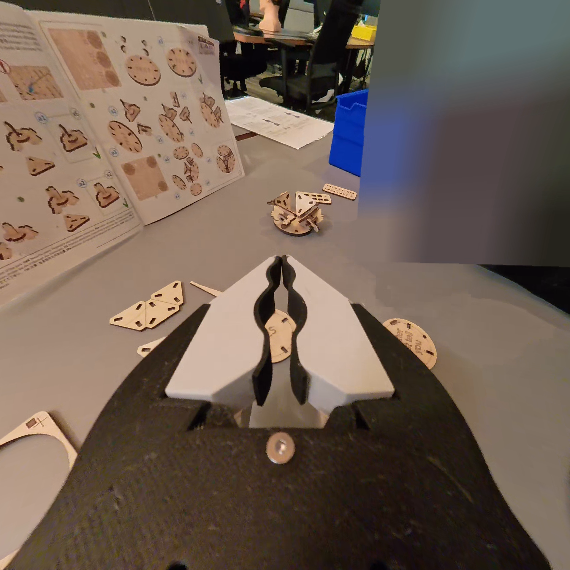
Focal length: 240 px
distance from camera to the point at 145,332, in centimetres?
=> 19.6 cm
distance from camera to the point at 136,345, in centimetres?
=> 18.8 cm
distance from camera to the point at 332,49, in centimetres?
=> 178.1 cm
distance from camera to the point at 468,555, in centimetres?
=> 3.8 cm
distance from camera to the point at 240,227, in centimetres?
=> 30.0 cm
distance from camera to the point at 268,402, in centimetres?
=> 17.5 cm
